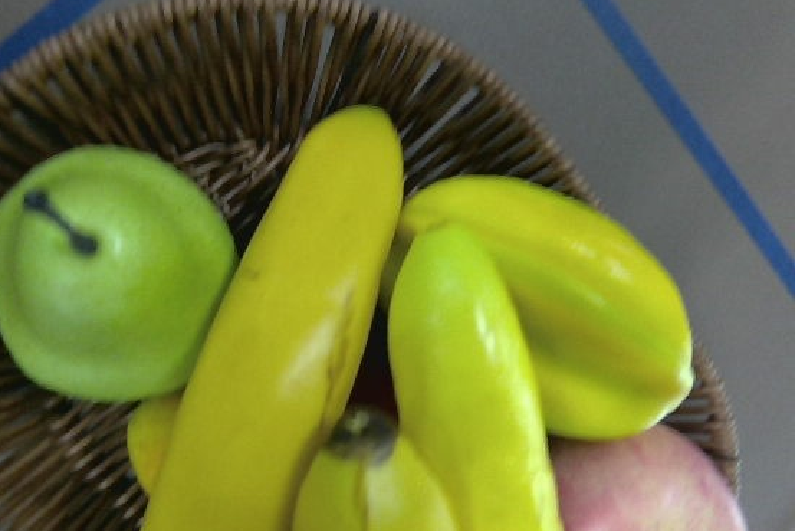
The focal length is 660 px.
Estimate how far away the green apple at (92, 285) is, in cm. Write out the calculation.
Real size ≈ 6.8 cm
Edge pixels: (49, 387), (148, 154)
Size in the image = √((148 − 49)² + (387 − 154)²) = 253 px
Distance from the camera = focal length × real size / size in the image = 660 × 6.8 / 253 = 17.7 cm
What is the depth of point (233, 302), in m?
0.156
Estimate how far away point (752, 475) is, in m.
0.294
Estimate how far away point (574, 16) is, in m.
0.246
